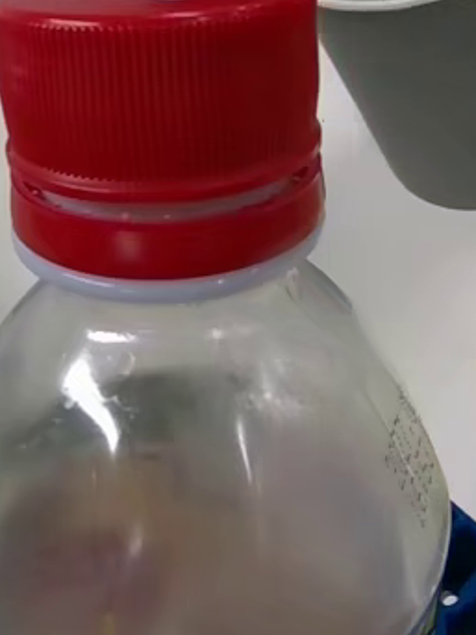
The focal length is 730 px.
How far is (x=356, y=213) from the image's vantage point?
0.61 m

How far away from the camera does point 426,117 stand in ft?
1.56

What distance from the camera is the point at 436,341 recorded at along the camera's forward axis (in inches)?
20.99

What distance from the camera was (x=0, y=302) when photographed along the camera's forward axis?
736mm

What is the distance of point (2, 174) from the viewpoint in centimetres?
84.4

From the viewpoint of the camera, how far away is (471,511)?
47.0cm
